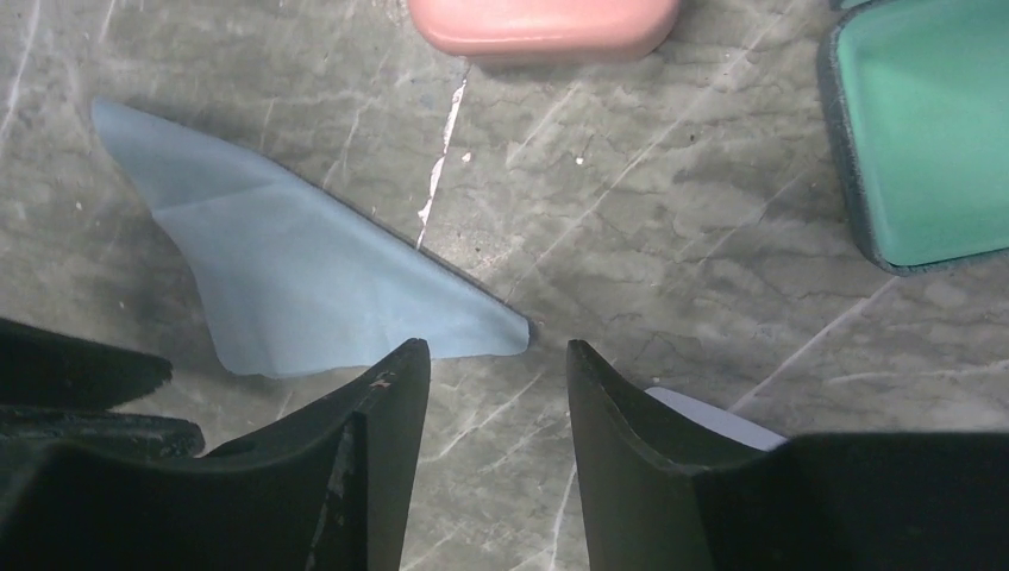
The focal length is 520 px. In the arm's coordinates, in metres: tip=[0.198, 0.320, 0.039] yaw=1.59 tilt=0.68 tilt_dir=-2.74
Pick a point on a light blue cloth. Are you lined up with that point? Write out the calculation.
Light blue cloth: at (320, 292)
Spot straight below the gripper: (522, 318)
Gap right in the picture ≈ -0.078 m
Gap up in the picture ≈ 0.004 m
Picture right, in the arm's axes = (cos(yaw), sin(yaw)) = (cos(1.59), sin(1.59)) = (-0.019, 1.000)
Picture up, in the arm's axes = (-sin(yaw), cos(yaw)) = (-1.000, -0.019)
Move = gap right × picture right + gap up × picture up = -0.078 × (-0.019, 1.000) + 0.004 × (-1.000, -0.019) = (-0.003, -0.078) m
Target = tip + move = (0.198, 0.320) + (-0.003, -0.078) = (0.195, 0.242) m
Length of the move = √((-0.003)² + (-0.078)²) = 0.078 m
Lined up (within 0.02 m)? 0.078 ≥ 0.02, so no
